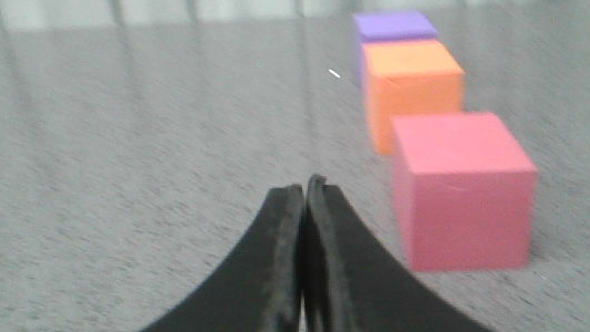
Verify: width of the pink cube located at x=465, y=178 > 3.4 cm? Reply YES or NO.
YES.
From where the camera stands, is the pink cube located at x=465, y=178 or the purple cube located at x=406, y=26 closer?
The pink cube.
What is the depth value of the orange cube located at x=416, y=79? Roughly is fine.
About 37 cm.
